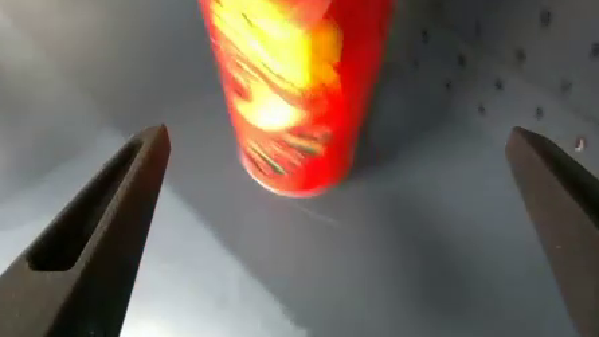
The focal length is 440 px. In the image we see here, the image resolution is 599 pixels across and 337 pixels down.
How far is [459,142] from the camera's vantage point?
265 mm

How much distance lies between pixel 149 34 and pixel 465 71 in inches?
8.23

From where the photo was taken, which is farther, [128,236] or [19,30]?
[19,30]

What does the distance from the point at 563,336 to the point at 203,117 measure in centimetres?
23.3

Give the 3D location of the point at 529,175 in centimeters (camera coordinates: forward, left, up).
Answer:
(10.6, -5.7, -0.2)

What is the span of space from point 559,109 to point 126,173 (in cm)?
21.2

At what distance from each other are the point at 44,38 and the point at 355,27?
0.255m

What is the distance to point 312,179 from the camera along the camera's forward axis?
9.17 inches

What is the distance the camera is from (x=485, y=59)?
0.756 feet

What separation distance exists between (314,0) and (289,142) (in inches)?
3.23

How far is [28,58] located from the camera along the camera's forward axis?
29.3cm

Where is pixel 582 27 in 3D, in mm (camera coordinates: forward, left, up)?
(180, -120, 60)

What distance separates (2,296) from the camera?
0.073 meters

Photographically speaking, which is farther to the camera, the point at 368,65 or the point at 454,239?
the point at 454,239

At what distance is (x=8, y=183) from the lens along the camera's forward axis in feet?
0.838

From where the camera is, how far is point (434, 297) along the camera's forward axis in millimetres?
229

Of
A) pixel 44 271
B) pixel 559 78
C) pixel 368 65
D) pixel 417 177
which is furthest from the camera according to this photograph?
pixel 417 177

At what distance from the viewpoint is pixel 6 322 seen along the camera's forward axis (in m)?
0.069

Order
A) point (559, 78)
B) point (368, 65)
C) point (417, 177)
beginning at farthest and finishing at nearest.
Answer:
1. point (417, 177)
2. point (559, 78)
3. point (368, 65)

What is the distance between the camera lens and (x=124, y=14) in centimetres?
30.9

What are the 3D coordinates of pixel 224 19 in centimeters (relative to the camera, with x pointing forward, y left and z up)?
(14.2, 2.4, 4.9)

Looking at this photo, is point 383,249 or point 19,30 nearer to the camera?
point 383,249

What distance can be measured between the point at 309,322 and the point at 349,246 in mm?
45
